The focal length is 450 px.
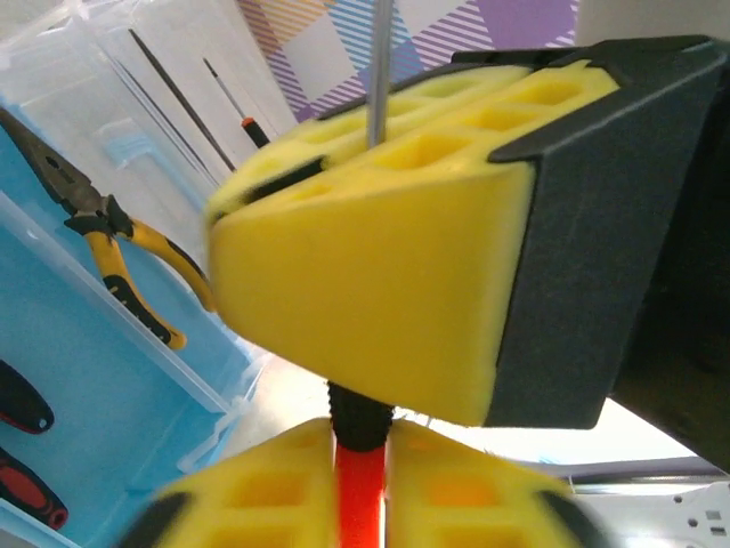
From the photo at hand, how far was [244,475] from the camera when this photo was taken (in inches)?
2.73

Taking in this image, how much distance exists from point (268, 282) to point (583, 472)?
75.1 centimetres

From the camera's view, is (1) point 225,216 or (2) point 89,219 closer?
(1) point 225,216

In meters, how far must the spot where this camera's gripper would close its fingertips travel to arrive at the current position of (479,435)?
0.764

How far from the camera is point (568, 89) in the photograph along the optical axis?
0.067 metres

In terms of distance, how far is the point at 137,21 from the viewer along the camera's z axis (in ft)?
1.410

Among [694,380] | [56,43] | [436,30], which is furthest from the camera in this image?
[436,30]

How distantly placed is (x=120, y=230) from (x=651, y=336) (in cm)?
27.0

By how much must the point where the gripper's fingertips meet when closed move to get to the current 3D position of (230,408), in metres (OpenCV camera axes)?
(-0.082, 0.049, 0.191)

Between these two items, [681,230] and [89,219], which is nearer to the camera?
[681,230]

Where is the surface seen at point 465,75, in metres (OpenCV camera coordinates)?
(0.021, -0.039, 0.088)

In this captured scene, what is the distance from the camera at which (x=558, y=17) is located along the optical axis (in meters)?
0.504

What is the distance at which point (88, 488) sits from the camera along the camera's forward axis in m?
0.287

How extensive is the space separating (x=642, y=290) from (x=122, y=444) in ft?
1.119

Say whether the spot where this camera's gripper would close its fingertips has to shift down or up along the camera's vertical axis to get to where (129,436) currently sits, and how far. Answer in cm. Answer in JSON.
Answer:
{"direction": "down", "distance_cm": 7.9}

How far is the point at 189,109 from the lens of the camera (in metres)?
0.453

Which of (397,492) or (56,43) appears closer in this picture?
(397,492)

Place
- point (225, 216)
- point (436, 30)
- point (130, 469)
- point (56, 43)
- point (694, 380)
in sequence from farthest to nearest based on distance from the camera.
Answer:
point (436, 30) → point (56, 43) → point (130, 469) → point (694, 380) → point (225, 216)

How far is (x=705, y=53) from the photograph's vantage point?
0.063 metres

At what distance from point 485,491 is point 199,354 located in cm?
25.9

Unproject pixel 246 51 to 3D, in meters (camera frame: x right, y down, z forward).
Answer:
(-0.139, -0.279, 0.556)

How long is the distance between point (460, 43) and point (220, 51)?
29.1 cm

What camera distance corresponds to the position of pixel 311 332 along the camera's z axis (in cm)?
6.1

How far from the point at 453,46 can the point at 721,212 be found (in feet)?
1.842

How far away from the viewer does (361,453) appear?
8.3 centimetres

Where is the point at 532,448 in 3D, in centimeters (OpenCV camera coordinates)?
(29.8, 29.6, 76.3)

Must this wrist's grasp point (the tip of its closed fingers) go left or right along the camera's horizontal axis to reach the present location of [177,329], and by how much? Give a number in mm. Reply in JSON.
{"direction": "left", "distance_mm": 113}
